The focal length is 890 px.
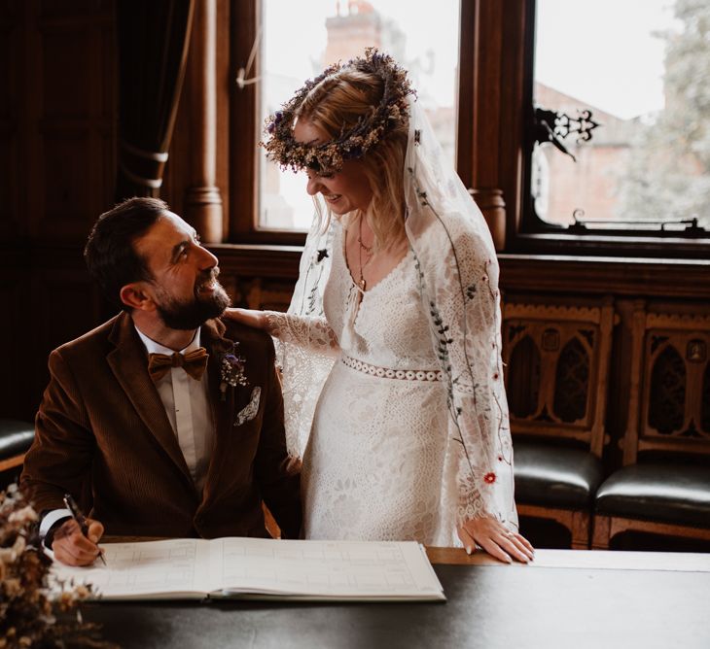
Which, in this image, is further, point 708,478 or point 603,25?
point 603,25

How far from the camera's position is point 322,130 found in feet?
6.83

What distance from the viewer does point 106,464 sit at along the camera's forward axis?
1992mm

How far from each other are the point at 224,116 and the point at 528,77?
1.47 m

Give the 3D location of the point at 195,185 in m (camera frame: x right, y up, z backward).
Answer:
(-0.76, 0.67, -4.30)

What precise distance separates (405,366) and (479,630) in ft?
2.81

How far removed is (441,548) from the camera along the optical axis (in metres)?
1.73

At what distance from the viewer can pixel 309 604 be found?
146cm

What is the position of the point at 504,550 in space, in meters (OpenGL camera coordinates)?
(0.29, -0.43, -1.72)

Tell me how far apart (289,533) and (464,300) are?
2.72ft

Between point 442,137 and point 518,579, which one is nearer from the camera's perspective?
point 518,579

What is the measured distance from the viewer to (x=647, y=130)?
3850 millimetres

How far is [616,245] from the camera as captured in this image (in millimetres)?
3832

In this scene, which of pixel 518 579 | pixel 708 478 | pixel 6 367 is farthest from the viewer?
pixel 6 367

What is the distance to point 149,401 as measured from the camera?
1.98 m

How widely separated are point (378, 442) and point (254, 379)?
1.11ft

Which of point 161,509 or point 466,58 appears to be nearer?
point 161,509

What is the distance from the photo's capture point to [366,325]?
218 centimetres

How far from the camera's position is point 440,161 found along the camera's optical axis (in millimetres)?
2234

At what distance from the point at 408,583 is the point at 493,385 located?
0.58m

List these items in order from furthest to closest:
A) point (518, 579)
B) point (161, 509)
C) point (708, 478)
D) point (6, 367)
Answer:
point (6, 367), point (708, 478), point (161, 509), point (518, 579)

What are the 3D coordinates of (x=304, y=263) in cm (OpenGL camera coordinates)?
(-14, 17, -255)

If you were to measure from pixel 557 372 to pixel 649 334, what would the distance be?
1.33 ft
